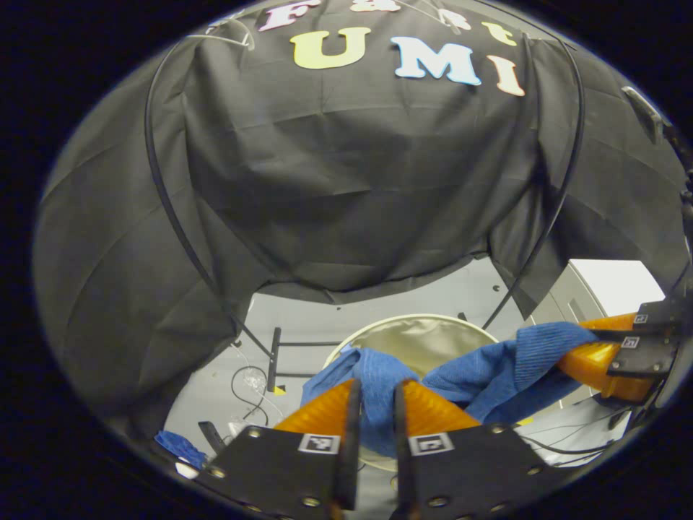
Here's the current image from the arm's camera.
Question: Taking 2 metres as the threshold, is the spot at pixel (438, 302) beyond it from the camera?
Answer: nope

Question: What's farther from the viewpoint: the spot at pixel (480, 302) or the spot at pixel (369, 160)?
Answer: The spot at pixel (480, 302) is the more distant one.

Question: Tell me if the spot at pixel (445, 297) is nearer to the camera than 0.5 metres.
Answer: nope

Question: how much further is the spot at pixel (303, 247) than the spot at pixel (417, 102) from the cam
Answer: Just about 0.483 metres.

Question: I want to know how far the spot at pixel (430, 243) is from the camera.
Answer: Roughly 1.098 metres.

